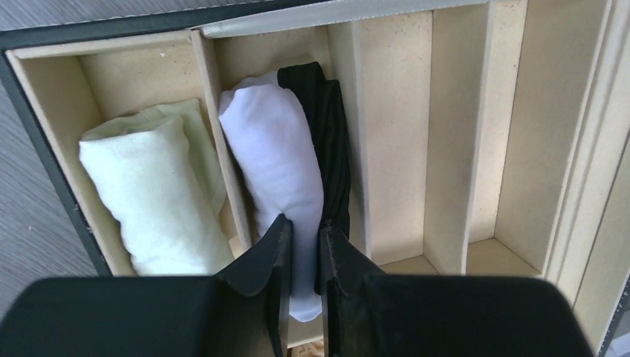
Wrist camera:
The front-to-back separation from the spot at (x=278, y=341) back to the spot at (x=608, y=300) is 10.1cm.
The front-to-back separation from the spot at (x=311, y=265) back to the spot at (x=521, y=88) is 4.7cm.
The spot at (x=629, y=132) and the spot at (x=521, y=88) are 5.5cm apart.
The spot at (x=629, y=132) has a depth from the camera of 16.6cm.
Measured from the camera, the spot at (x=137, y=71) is 14.8cm away.
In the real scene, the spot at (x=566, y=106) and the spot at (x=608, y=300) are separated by 12.8cm, point to point.
